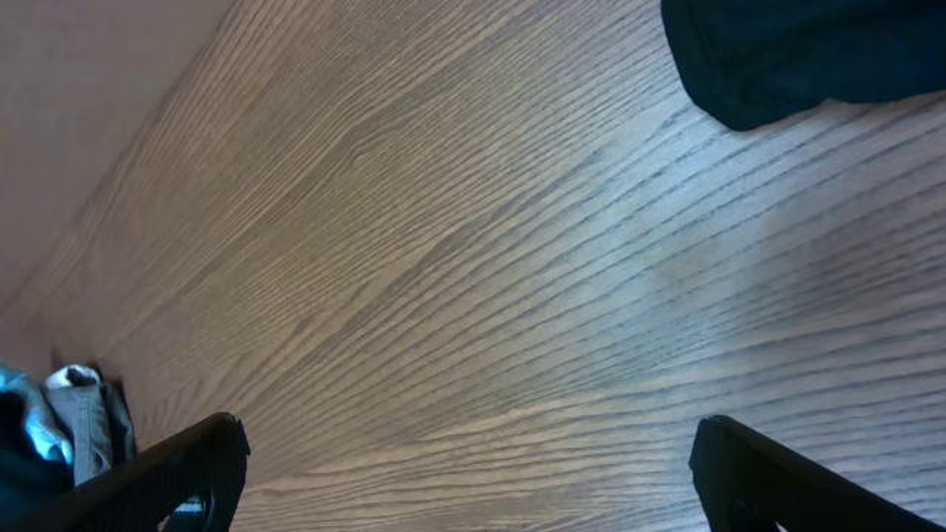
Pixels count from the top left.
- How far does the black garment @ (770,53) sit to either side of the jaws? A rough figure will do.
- 12 cm to the right
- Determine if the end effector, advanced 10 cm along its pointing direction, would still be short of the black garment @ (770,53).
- Yes
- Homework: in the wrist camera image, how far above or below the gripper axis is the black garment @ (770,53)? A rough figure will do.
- 7 cm up
